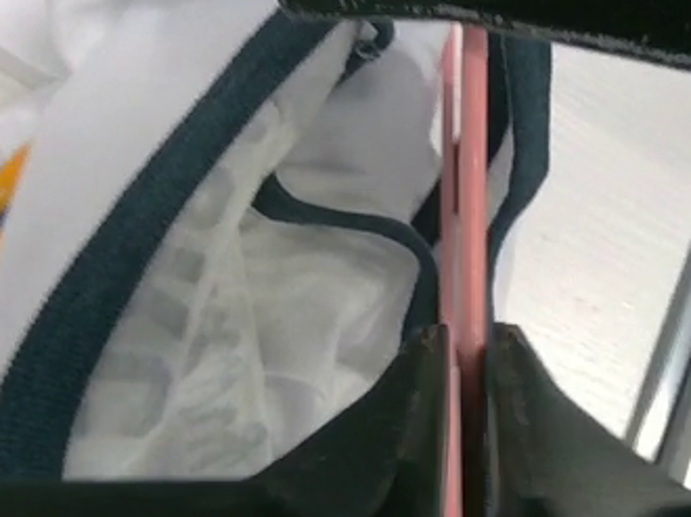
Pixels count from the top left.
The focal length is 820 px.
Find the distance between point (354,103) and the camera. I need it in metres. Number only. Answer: 0.249
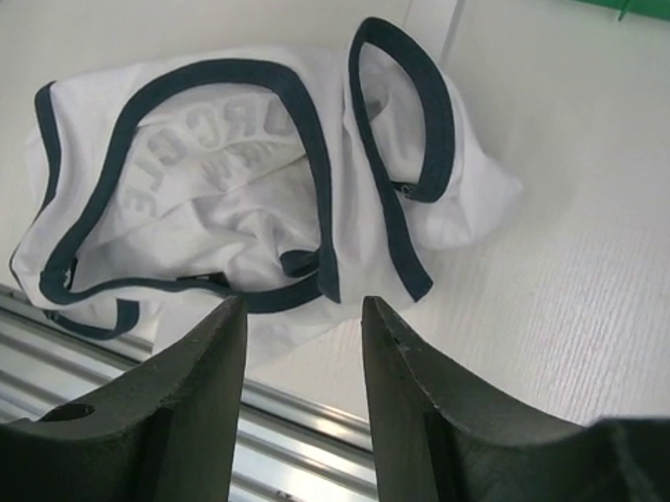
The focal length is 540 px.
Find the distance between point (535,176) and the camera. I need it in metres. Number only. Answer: 0.352
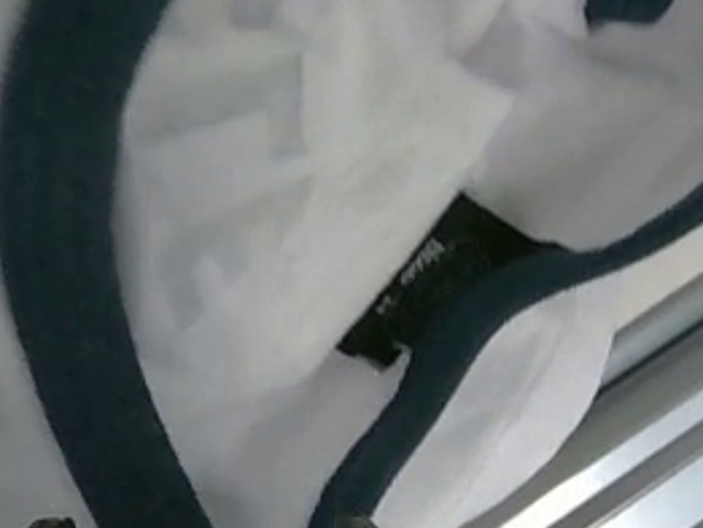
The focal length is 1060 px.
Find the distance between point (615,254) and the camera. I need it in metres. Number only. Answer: 0.224
